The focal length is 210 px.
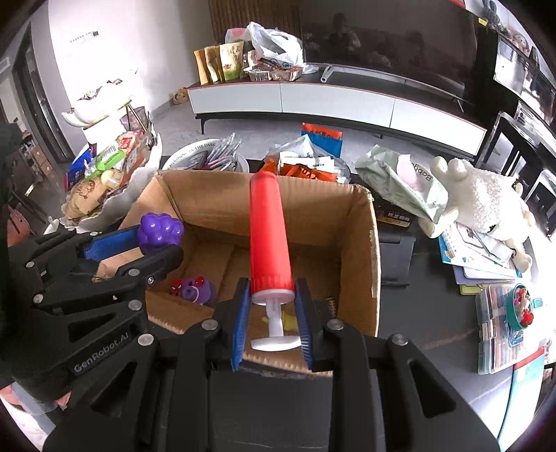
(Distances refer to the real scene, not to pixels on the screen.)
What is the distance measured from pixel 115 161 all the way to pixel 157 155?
0.085 meters

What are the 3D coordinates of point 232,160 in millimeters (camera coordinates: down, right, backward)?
(-115, -70, -358)

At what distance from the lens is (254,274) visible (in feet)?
0.388

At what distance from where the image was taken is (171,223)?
0.146m

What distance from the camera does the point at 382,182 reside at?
26.8cm

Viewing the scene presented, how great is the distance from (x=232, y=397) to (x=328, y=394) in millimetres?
116

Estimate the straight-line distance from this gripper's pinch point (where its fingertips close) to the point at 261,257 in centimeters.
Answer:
2.2

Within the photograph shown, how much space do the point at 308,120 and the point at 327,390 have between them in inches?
50.48

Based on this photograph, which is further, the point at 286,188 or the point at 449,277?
the point at 449,277

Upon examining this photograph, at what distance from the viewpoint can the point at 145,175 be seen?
31.1cm

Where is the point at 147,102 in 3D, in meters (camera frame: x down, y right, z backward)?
(-1.473, -1.488, -1.903)

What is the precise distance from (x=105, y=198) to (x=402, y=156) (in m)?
0.496

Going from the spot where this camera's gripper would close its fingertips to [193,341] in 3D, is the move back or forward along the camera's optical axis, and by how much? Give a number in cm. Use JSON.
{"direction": "back", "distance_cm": 6.4}

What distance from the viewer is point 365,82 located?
0.969 meters

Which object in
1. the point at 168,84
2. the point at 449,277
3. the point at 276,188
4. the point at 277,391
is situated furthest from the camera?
the point at 168,84

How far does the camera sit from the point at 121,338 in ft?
0.219

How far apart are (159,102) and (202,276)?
2.765m

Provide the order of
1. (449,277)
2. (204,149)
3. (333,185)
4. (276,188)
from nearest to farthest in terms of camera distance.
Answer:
(276,188) < (333,185) < (449,277) < (204,149)

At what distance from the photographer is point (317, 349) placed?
0.067 meters

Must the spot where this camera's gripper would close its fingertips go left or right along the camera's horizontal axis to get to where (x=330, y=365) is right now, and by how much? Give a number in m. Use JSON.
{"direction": "right", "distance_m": 0.020}

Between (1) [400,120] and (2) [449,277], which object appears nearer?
(2) [449,277]

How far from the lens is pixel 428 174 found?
25.5cm

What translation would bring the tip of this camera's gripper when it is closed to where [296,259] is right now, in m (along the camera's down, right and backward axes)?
(0.009, 0.032, -0.162)

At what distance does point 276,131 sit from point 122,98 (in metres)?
1.182

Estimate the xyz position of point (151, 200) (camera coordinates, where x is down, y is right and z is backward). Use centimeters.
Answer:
(-3.0, -13.8, -21.5)

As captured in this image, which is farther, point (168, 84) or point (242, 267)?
point (168, 84)

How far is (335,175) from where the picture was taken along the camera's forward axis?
23.8 cm
